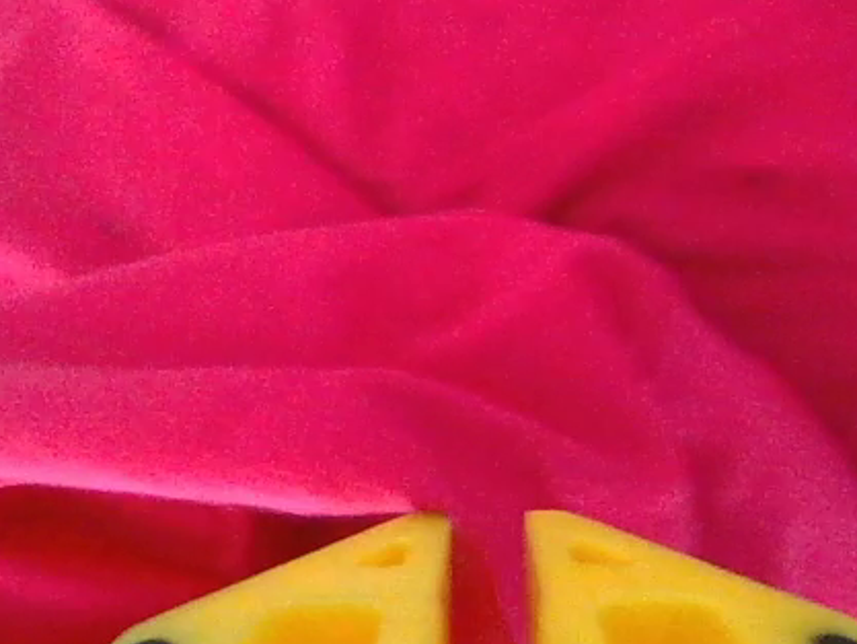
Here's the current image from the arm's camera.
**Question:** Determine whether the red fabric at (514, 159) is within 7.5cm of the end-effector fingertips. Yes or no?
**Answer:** No

